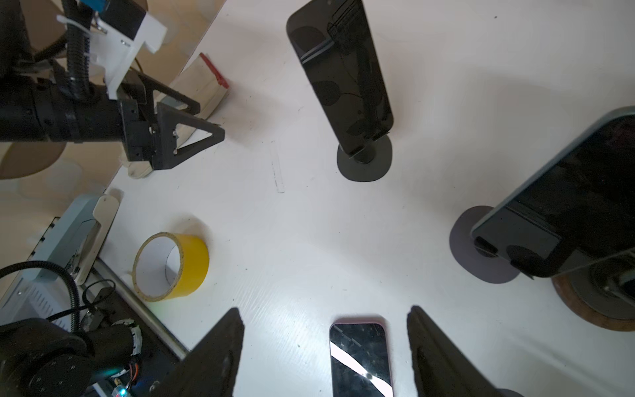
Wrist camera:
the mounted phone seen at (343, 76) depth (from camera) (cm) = 22
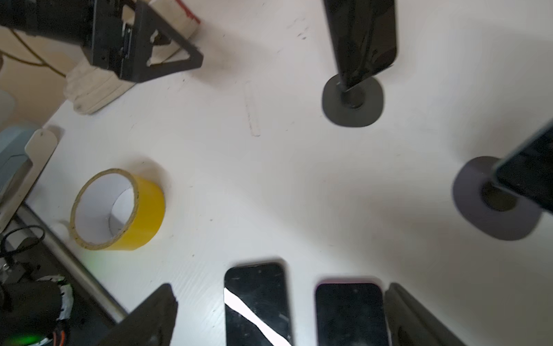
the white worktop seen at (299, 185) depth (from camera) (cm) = 29
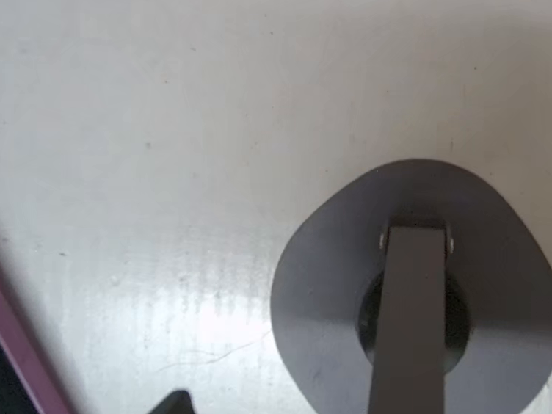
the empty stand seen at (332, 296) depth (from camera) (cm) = 15
